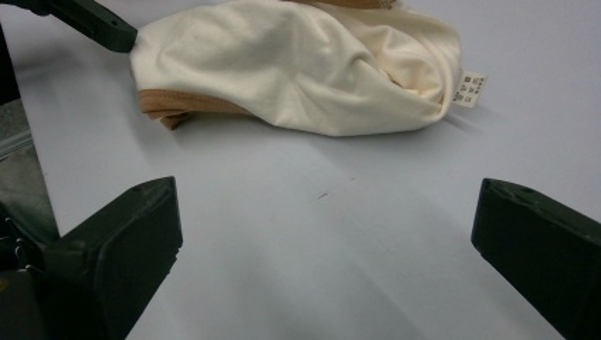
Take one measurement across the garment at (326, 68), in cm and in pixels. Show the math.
Physical size ~ 18.5 cm
Edge pixels: (132, 68), (459, 68)
Size in pixels = 459 - 132 = 327 px
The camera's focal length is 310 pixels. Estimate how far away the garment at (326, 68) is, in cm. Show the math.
Depth = focal length * physical size / size in pixels = 310 * 18.5 / 327 = 17.5 cm
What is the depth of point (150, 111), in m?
0.18
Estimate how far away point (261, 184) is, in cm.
17.1
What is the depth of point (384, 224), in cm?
15.1
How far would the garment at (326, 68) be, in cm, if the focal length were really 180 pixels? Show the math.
Depth = focal length * physical size / size in pixels = 180 * 18.5 / 327 = 10.2 cm
